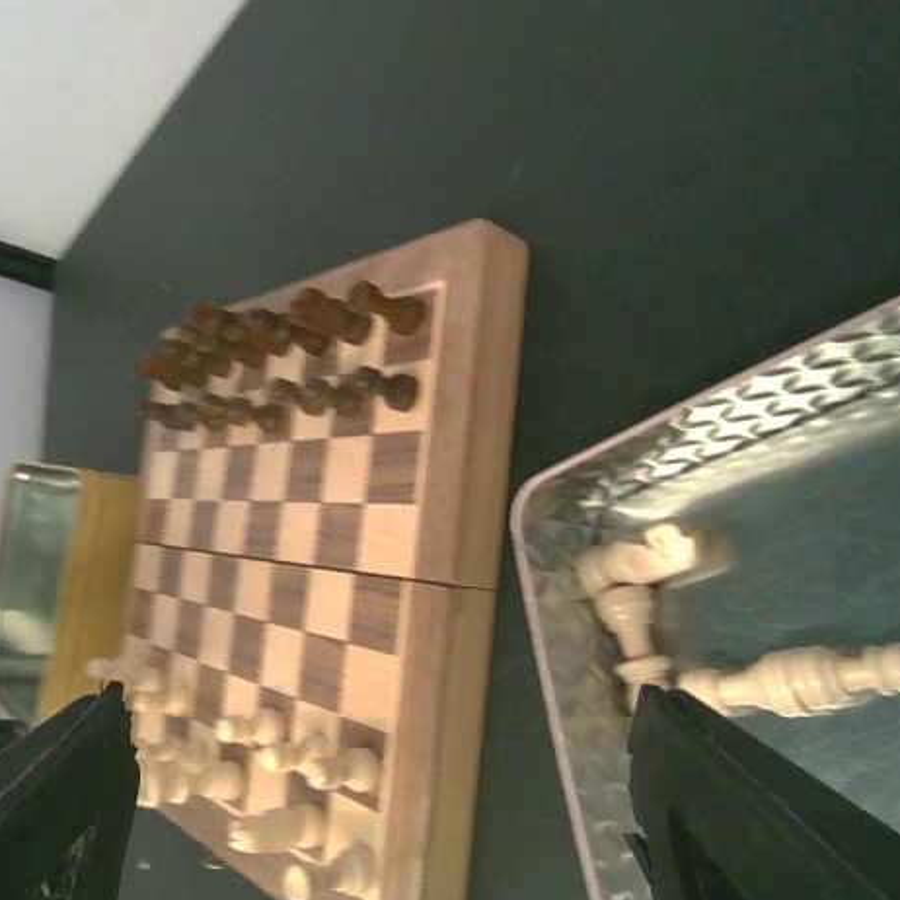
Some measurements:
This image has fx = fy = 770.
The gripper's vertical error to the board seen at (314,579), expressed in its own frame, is 12.0 cm down.
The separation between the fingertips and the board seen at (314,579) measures 24.5 cm.
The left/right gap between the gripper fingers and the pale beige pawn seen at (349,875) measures 0.9 cm left.
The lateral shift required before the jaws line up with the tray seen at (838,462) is 12.5 cm right.
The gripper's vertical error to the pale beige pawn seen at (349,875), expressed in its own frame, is 18.4 cm down.
